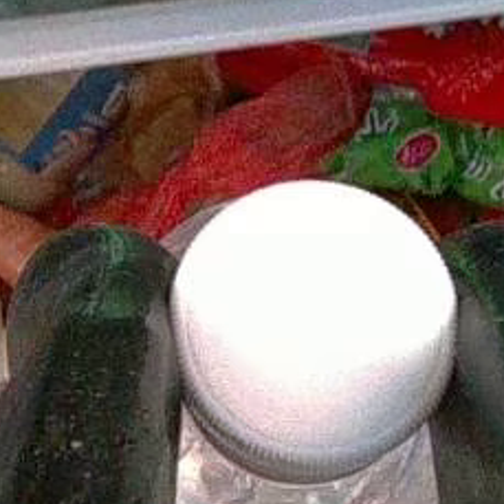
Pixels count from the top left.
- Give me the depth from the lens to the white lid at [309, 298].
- approx. 86 mm
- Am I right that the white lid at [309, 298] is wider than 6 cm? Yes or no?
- no
